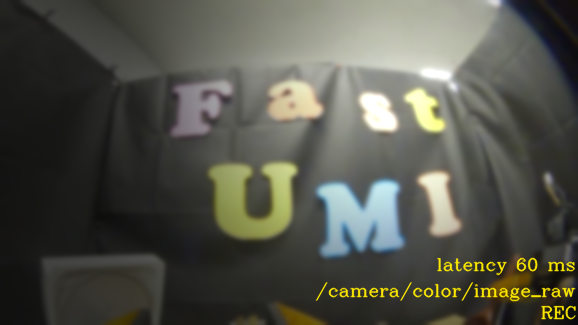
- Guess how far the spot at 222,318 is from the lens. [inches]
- ~31.4in.
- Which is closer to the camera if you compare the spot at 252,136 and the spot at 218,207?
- The spot at 218,207.
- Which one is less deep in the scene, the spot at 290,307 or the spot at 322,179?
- The spot at 290,307.
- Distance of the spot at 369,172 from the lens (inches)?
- ~41.9in.
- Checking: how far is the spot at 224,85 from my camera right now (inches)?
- ~47.8in.
